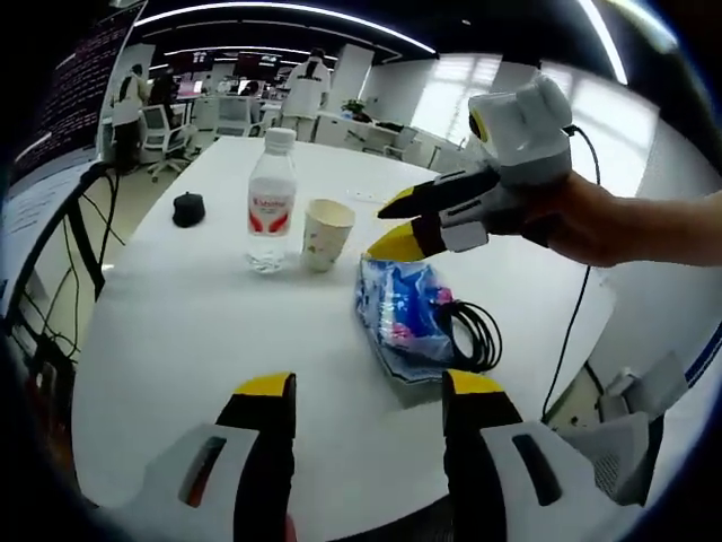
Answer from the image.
the paper cup width estimate - 0.051 metres
true length of the paper cup - 0.098 metres
nearer of the bottle and the paper cup - the bottle
the bottle at pixel 272,183 to the paper cup at pixel 327,247 straight line - 0.111 metres
